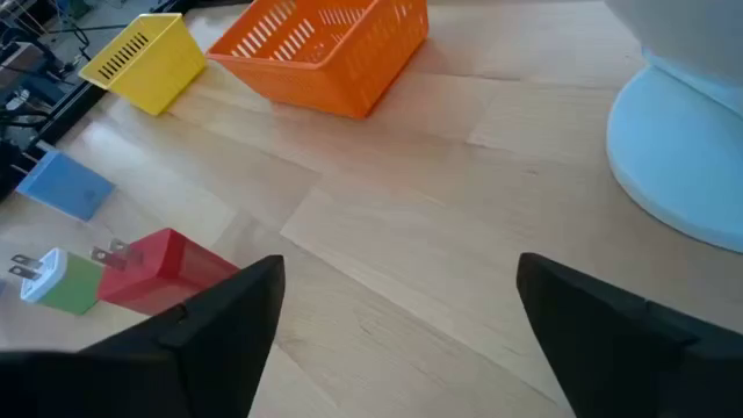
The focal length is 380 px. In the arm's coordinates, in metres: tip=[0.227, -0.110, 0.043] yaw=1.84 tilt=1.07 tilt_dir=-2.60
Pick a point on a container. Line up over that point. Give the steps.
Container: pixel (151, 62)
Going straight down, the gripper lands at: (462, 331)
Error right in the picture ≈ -0.268 m
Error up in the picture ≈ 0.305 m
Picture right, in the arm's axes = (cos(yaw), sin(yaw)) = (cos(1.84), sin(1.84)) = (-0.266, 0.964)
Picture up, in the arm's axes = (-sin(yaw), cos(yaw)) = (-0.964, -0.266)
Move = error right × picture right + error up × picture up = -0.268 × (-0.266, 0.964) + 0.305 × (-0.964, -0.266) = (-0.223, -0.339) m
New position = tip + move = (0.227, -0.110) + (-0.223, -0.339) = (0.004, -0.449) m
Length of the move = √((-0.223)² + (-0.339)²) = 0.406 m
Lined up already (within 0.02 m)? 0.406 ≥ 0.02, so no
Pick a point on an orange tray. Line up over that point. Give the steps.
Orange tray: pixel (341, 71)
Going straight down, the gripper lands at: (462, 331)
Error right in the picture ≈ -0.035 m
Error up in the picture ≈ 0.139 m
Picture right, in the arm's axes = (cos(yaw), sin(yaw)) = (cos(1.84), sin(1.84)) = (-0.266, 0.964)
Picture up, in the arm's axes = (-sin(yaw), cos(yaw)) = (-0.964, -0.266)
Move = error right × picture right + error up × picture up = -0.035 × (-0.266, 0.964) + 0.139 × (-0.964, -0.266) = (-0.125, -0.071) m
New position = tip + move = (0.227, -0.110) + (-0.125, -0.071) = (0.102, -0.181) m
Length of the move = √((-0.125)² + (-0.071)²) = 0.144 m
Lined up already (within 0.02 m)? 0.144 ≥ 0.02, so no
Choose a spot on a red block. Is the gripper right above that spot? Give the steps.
Red block: pixel (174, 268)
Going straight down, the gripper lands at: (462, 331)
Error right in the picture ≈ -0.120 m
Error up in the picture ≈ 0.033 m
Picture right, in the arm's axes = (cos(yaw), sin(yaw)) = (cos(1.84), sin(1.84)) = (-0.266, 0.964)
Picture up, in the arm's axes = (-sin(yaw), cos(yaw)) = (-0.964, -0.266)
Move = error right × picture right + error up × picture up = -0.120 × (-0.266, 0.964) + 0.033 × (-0.964, -0.266) = (0.000, -0.124) m
New position = tip + move = (0.227, -0.110) + (0.000, -0.124) = (0.227, -0.234) m
Length of the move = √(0.000² + (-0.124)²) = 0.124 m
Lined up (within 0.02 m)? 0.124 ≥ 0.02, so no
